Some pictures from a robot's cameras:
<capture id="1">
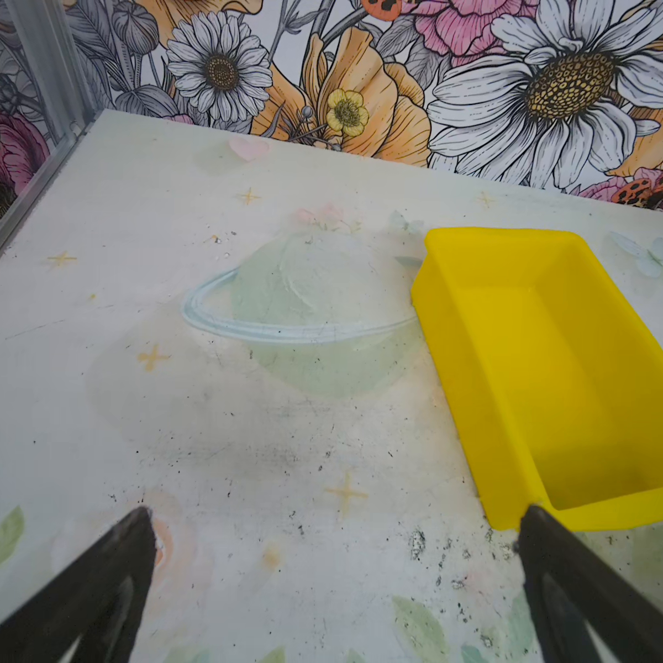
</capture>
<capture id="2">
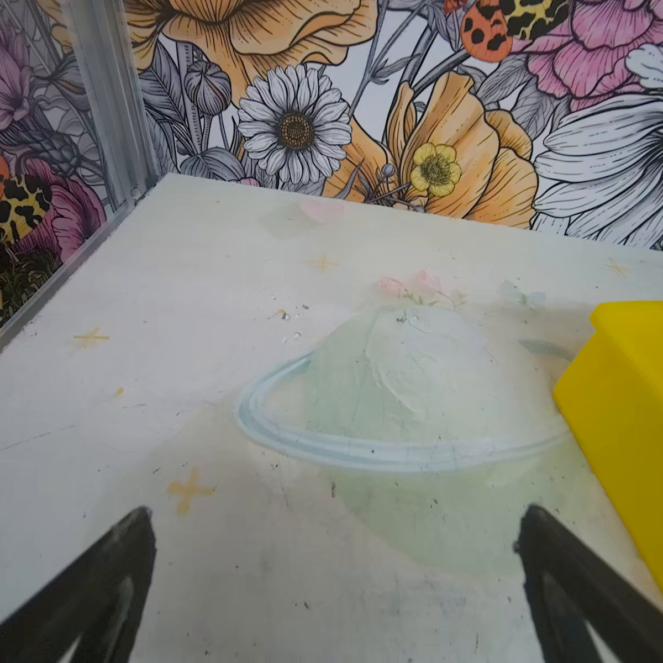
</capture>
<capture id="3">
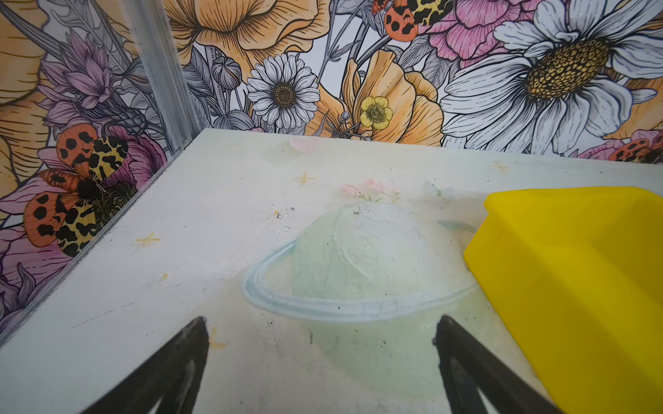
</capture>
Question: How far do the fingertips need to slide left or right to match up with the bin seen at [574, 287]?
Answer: 0.161 metres to the right.

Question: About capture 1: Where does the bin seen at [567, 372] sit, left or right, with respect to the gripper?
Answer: Right.

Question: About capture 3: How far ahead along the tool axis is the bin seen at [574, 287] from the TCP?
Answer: 0.046 metres or so.

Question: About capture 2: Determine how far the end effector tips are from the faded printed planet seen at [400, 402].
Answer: The fingertips are 0.174 metres from the faded printed planet seen at [400, 402].

